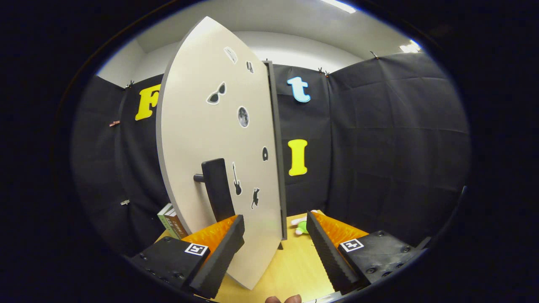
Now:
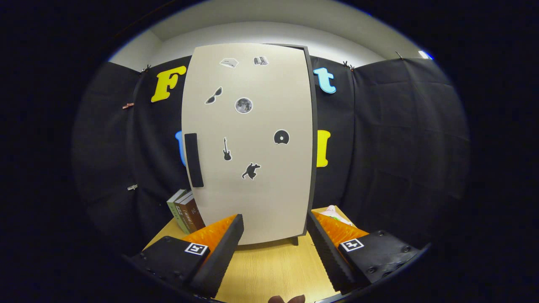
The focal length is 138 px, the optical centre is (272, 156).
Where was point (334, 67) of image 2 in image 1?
[309, 75]
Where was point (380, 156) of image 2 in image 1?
[359, 159]
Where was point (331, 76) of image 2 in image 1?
[305, 85]
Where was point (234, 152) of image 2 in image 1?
moved
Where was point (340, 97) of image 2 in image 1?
[315, 104]
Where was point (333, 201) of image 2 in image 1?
[317, 206]
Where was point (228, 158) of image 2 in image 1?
moved
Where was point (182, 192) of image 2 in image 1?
[170, 205]
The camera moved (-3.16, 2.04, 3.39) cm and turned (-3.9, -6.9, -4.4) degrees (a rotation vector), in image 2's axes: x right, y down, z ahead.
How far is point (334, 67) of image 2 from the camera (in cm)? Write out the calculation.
Match in image 1: (309, 75)
Lens distortion: too large to triangulate
Depth by eye ≈ 84.1 cm
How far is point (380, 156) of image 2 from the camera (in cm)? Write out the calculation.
Match in image 1: (359, 159)
Lens distortion: too large to triangulate
Depth by eye ≈ 81.9 cm
